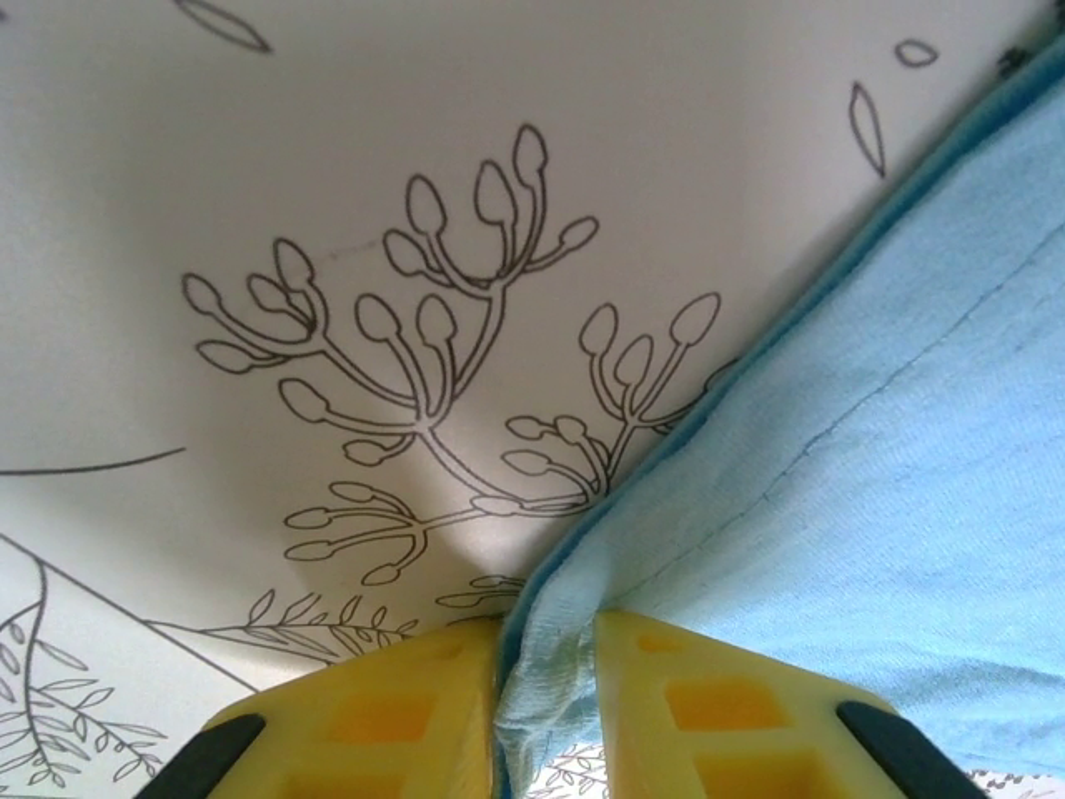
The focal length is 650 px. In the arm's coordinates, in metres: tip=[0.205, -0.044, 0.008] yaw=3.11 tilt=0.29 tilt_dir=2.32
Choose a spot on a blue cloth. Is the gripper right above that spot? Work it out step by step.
Blue cloth: pixel (849, 516)
Where the gripper would land: (550, 637)
Offset right in the picture ≈ 0.040 m
Offset up in the picture ≈ 0.018 m
Picture right, in the arm's axes = (cos(yaw), sin(yaw)) = (cos(3.11), sin(3.11)) = (-1.000, 0.032)
Picture up, in the arm's axes = (-sin(yaw), cos(yaw)) = (-0.032, -1.000)
Move = offset right × picture right + offset up × picture up = 0.040 × (-1.000, 0.032) + 0.018 × (-0.032, -1.000) = (-0.041, -0.017) m
New position = tip + move = (0.205, -0.044) + (-0.041, -0.017) = (0.164, -0.061) m
Distance to move = √((-0.041)² + (-0.017)²) = 0.044 m
Lined up (within 0.02 m)? 0.044 ≥ 0.02, so no
